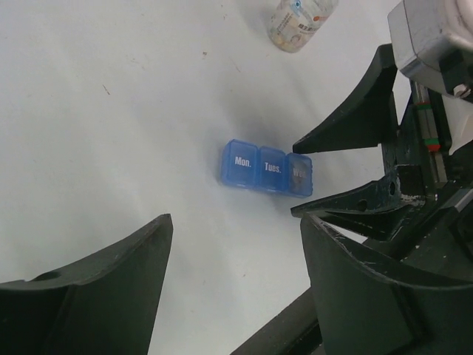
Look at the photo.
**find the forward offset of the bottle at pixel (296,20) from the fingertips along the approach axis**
Around 231 millimetres forward.

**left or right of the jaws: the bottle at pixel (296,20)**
Pretty sure it's right.

